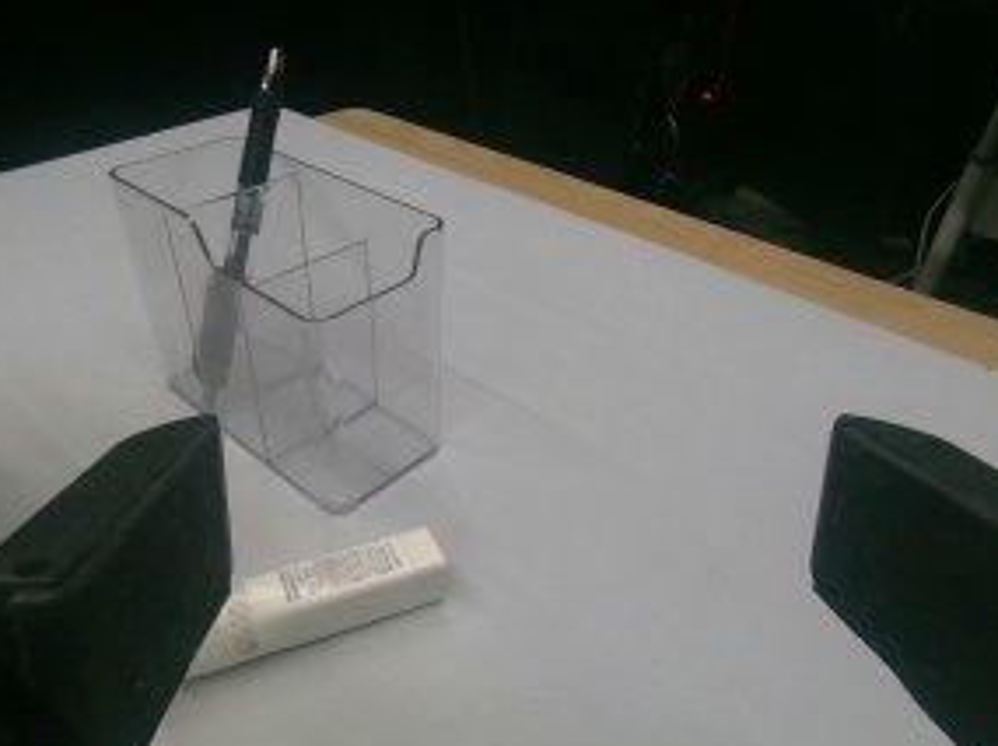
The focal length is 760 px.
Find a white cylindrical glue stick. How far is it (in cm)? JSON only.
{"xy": [365, 583], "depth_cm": 23.8}
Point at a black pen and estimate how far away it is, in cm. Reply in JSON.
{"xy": [222, 309], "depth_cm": 27.4}
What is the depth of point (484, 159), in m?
0.646
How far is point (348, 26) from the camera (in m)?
1.275
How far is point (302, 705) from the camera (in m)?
0.227
